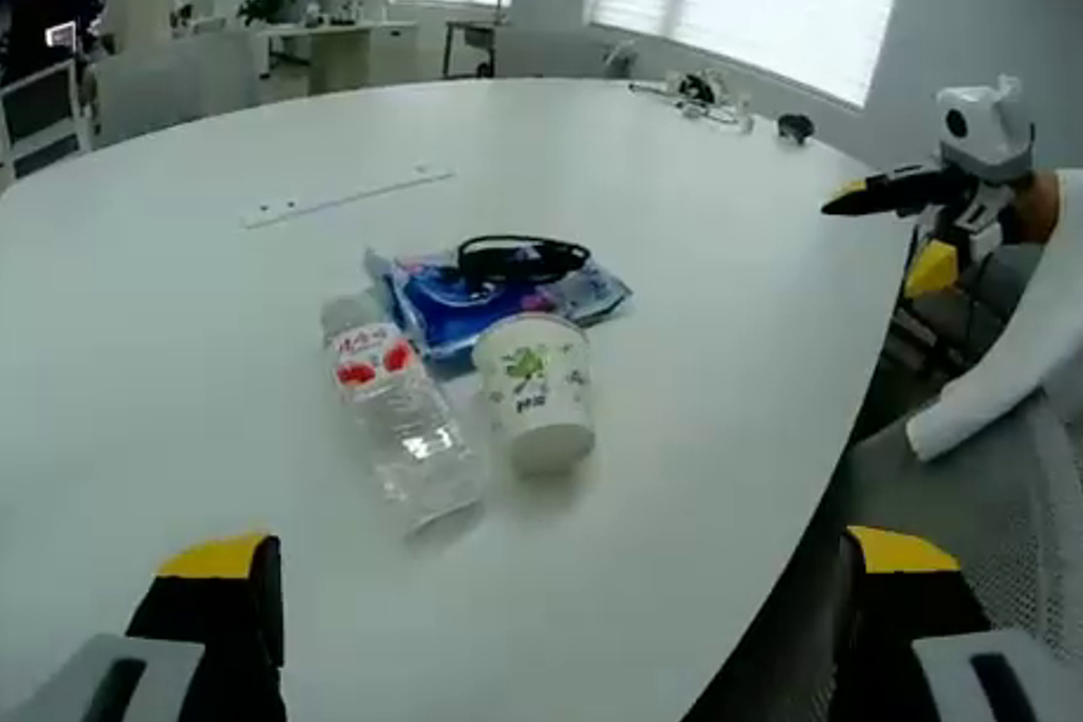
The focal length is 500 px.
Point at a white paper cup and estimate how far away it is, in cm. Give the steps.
Location: (532, 352)
Edge pixels: (520, 314), (563, 469)
Size in pixels = √((563 - 520)² + (469 - 314)²) = 161 px
Physical size ≈ 9.9 cm
Distance = focal length · physical size / size in pixels = 500 · 9.9 / 161 = 30.7 cm
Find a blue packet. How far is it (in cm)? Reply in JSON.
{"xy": [442, 314], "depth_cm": 35.9}
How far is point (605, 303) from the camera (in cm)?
43.6
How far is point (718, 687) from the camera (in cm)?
20.3
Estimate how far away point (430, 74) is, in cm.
328.9
